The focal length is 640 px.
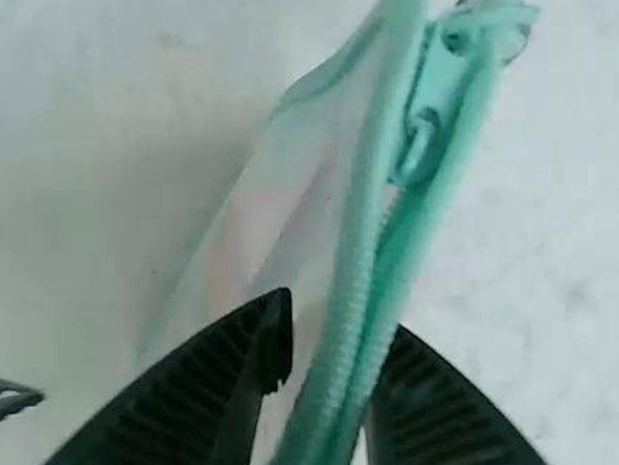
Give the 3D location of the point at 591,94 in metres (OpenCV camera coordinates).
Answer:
(0.144, -0.071, 0.320)

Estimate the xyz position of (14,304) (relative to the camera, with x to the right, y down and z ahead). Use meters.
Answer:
(-0.137, 0.033, 0.305)

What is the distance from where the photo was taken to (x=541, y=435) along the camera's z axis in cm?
30.4

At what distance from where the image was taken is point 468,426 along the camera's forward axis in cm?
9.5

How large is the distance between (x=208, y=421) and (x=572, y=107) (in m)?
0.284

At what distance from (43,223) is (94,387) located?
0.081 metres

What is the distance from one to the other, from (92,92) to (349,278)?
244mm

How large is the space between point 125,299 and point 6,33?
0.145 m

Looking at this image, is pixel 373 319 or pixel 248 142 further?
pixel 248 142

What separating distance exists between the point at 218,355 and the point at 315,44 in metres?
0.242

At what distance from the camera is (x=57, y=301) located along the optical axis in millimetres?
305

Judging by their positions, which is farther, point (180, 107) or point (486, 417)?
point (180, 107)

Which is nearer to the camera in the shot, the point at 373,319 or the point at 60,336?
the point at 373,319

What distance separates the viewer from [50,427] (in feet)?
0.985

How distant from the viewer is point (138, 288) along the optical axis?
1.004 ft

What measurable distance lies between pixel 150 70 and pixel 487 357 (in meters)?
0.217

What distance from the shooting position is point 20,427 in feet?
0.983

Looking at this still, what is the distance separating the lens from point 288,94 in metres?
0.313

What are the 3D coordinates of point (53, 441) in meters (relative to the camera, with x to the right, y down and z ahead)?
(-0.116, 0.095, 0.301)

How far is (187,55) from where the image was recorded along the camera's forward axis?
0.320m

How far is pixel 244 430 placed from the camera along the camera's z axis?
0.105m
